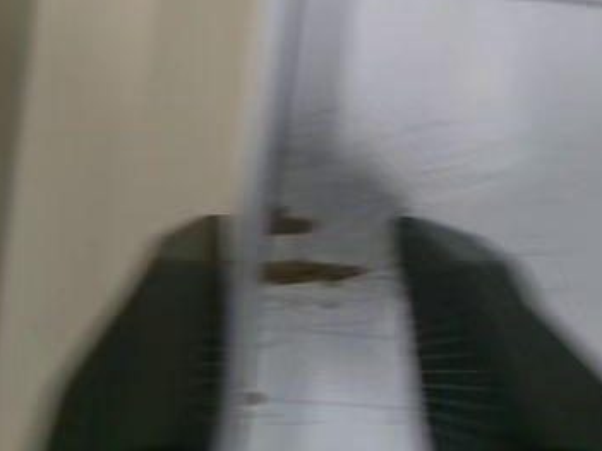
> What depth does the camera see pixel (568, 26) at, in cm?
10 centimeters
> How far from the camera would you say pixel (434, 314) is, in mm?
83 millimeters
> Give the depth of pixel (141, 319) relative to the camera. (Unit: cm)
7 centimeters
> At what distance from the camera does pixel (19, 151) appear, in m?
0.11 meters
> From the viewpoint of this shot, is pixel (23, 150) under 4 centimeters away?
No
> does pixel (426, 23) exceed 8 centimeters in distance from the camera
Yes
